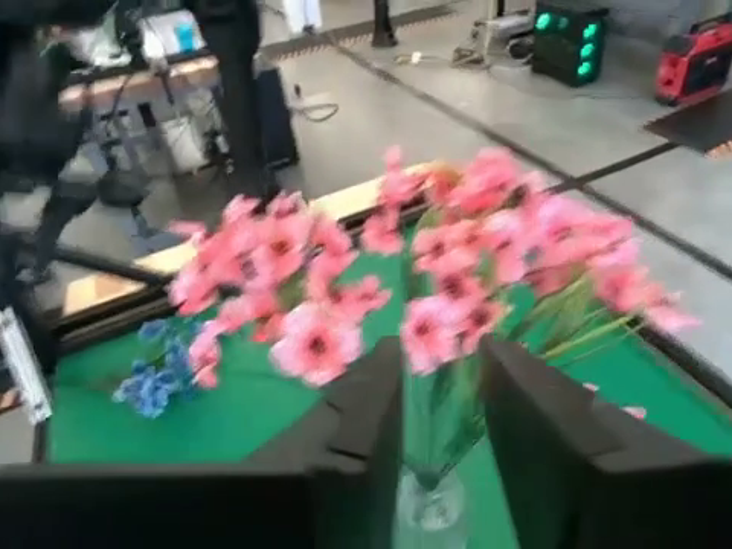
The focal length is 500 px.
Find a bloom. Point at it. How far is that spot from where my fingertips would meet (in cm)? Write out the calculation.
Where the fingertips would meet: at (444, 356), depth ≈ 10.9 cm
Bloom: at (319, 343), depth ≈ 21.9 cm
Forward = object depth − fingertip depth = 21.9 − 10.9 = 11.0 cm
Right of the fingertips ≈ -4.5 cm
Down from the fingertips ≈ 1.3 cm
Total distance = √(forward² + right² + down²) = √(11.0² + (-4.5)² + 1.3²) = 12.0 cm
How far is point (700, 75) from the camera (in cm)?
301.3
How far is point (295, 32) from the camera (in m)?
4.61
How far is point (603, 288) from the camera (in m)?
0.27
